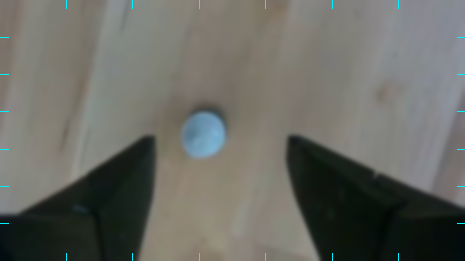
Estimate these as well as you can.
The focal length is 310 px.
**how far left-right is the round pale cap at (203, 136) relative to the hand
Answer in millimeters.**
9 millimeters left

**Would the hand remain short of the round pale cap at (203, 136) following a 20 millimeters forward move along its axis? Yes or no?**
no

